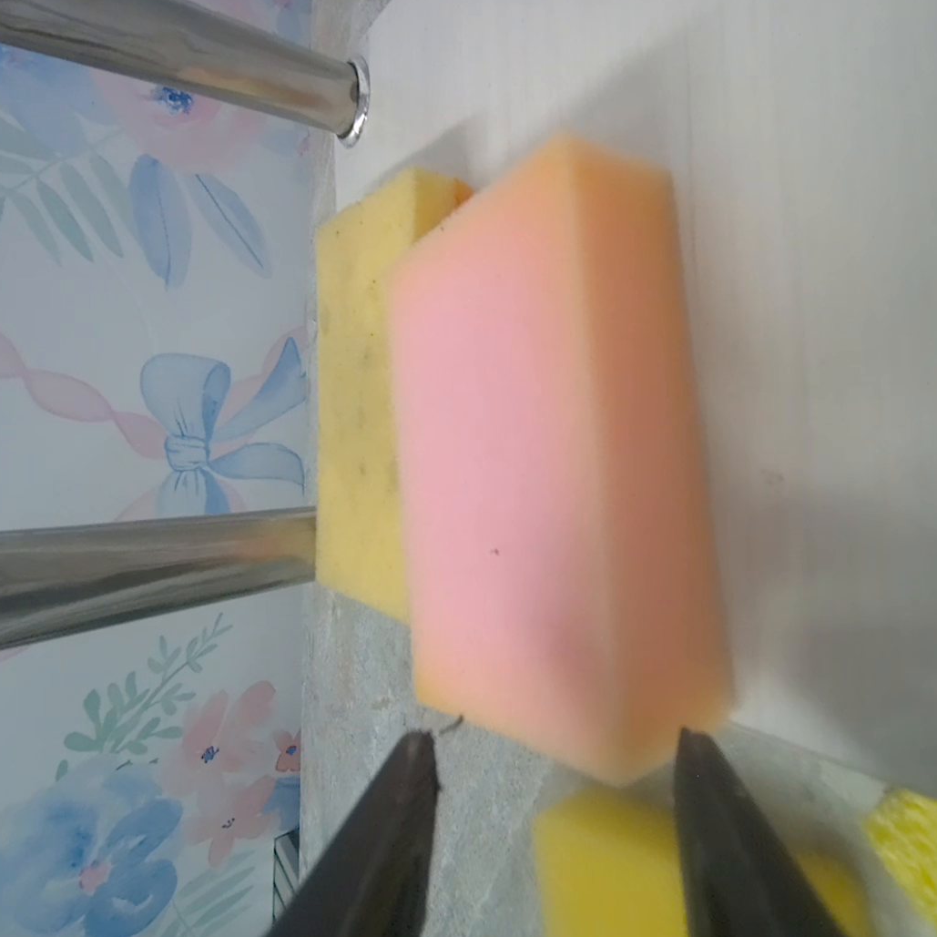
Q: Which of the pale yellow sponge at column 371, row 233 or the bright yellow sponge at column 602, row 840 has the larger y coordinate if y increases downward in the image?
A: the bright yellow sponge
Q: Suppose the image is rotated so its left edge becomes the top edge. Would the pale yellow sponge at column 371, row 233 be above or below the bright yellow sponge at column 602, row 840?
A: above
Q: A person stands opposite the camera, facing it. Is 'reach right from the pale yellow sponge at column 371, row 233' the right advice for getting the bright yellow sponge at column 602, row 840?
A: no
